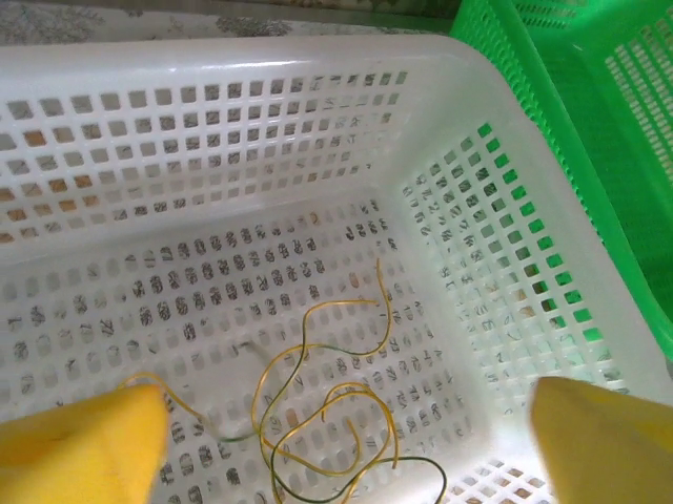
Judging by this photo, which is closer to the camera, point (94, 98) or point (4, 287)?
point (94, 98)

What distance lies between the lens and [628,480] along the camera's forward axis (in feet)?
0.210

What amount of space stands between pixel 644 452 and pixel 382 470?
0.664 ft

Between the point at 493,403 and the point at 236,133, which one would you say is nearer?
the point at 236,133

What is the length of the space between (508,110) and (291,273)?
0.156 m

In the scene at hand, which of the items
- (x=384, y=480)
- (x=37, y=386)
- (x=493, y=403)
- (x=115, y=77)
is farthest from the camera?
(x=493, y=403)

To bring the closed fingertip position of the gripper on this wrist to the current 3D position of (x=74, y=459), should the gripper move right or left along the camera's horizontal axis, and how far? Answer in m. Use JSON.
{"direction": "left", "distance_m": 0.045}

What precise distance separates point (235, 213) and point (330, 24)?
8.47 inches

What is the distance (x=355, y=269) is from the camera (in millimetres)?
271

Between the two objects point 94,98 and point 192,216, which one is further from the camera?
point 192,216

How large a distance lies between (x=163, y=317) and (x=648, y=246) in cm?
41.3

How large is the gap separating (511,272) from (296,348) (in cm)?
13.0

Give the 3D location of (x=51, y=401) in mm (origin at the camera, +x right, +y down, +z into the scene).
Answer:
(-139, 72, 194)

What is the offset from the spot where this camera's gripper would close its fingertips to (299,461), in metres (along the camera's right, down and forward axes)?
(-0.024, 0.079, 0.127)

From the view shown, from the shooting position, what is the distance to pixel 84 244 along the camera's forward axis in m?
0.223

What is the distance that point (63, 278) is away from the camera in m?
0.215

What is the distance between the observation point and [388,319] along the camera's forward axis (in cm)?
26.2

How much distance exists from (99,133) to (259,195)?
9.9cm

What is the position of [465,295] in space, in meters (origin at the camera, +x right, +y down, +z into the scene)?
(0.079, 0.027, 0.258)

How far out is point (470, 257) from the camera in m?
0.248

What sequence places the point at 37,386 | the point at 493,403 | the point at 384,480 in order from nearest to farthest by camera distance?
the point at 37,386 → the point at 384,480 → the point at 493,403

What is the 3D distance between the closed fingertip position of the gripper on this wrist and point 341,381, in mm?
153

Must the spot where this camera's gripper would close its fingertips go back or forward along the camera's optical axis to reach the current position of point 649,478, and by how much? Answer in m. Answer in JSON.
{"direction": "back", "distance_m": 0.034}

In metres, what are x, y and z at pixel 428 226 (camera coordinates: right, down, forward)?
(0.059, -0.018, 0.272)

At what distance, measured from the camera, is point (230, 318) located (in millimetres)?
235

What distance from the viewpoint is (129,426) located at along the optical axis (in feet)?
0.266

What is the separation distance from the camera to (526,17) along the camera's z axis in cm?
40.6
